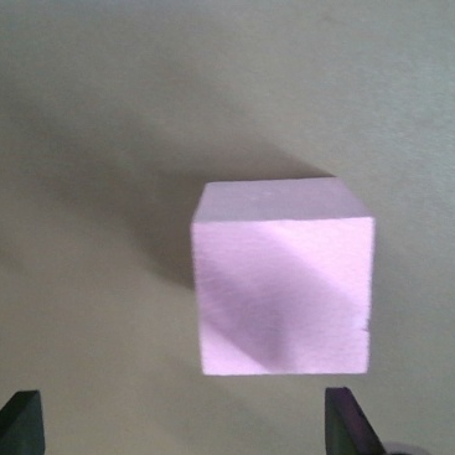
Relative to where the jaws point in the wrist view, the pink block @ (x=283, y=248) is 2.0 in up.
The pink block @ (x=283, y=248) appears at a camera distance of 6.2 in.
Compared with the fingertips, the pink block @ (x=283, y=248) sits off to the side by 1.3 in right.
